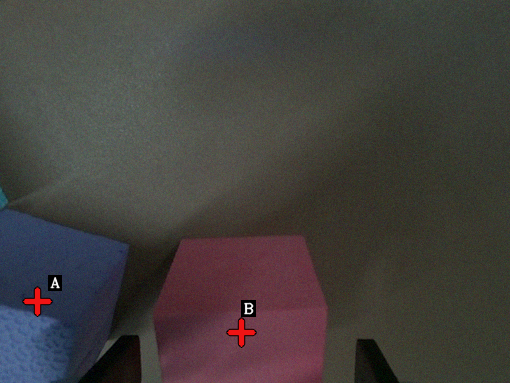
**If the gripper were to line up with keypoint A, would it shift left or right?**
Looks like left.

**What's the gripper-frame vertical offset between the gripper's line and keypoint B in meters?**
Offset is 0.026 metres up.

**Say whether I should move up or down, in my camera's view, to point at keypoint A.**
Up, in the image.

